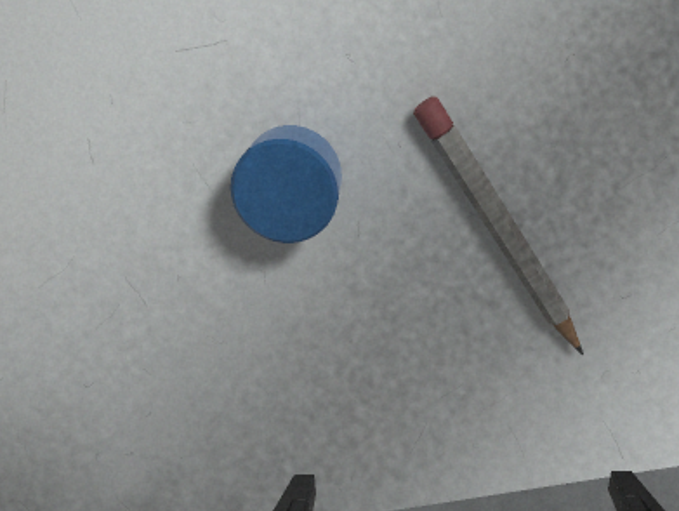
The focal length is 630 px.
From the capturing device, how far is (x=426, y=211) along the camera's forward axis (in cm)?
22.3

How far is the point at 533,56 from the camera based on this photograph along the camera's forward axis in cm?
20.3

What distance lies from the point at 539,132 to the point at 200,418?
17.2 centimetres

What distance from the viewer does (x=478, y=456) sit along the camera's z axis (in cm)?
26.1

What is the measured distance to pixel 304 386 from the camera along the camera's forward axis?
25.2cm

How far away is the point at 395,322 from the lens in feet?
0.787

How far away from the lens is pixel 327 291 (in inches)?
9.31

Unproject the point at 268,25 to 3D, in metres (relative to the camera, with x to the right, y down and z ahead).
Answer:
(-0.021, -0.071, 0.205)

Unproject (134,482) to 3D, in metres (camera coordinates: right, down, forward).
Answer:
(-0.087, 0.098, 0.274)

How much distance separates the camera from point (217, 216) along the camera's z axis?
0.749ft

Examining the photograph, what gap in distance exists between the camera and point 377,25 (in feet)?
0.665

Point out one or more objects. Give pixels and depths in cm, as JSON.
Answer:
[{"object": "cylinder", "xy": [287, 185], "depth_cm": 19.7}, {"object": "pencil", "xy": [495, 216], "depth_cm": 21.3}]
